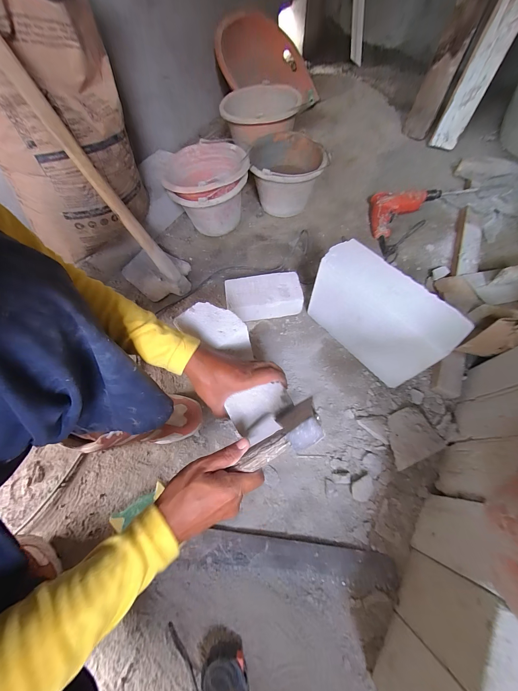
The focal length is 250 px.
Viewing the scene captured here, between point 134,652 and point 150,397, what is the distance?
0.453 metres

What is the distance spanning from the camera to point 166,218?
892 mm

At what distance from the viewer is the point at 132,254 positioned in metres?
0.816

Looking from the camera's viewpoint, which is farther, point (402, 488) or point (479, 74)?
point (479, 74)

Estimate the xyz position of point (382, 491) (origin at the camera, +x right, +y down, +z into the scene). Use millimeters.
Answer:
(250, 295, 498)

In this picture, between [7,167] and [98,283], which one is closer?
[98,283]

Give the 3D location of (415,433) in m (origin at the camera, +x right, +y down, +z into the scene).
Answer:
(0.331, 0.186, 0.520)

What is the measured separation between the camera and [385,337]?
49.7cm

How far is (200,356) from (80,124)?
1.754 ft

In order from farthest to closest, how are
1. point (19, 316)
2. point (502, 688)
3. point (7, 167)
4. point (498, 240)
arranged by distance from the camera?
point (498, 240), point (7, 167), point (502, 688), point (19, 316)

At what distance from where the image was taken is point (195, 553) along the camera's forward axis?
465mm

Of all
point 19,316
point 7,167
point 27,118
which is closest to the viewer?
point 19,316

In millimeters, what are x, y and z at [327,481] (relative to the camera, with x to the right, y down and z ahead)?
(142, 283, 512)

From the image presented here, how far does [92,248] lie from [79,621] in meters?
0.749

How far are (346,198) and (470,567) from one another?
3.321ft

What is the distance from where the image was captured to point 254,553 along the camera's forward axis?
1.510 ft

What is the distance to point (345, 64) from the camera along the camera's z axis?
1346 millimetres

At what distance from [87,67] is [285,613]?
1.100 meters

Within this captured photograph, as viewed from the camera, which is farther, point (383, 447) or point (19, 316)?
point (383, 447)

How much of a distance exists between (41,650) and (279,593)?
14.76 inches

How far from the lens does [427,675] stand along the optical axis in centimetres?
31.7

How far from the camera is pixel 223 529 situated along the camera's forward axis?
481 mm

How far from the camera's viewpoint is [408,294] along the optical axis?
473 mm
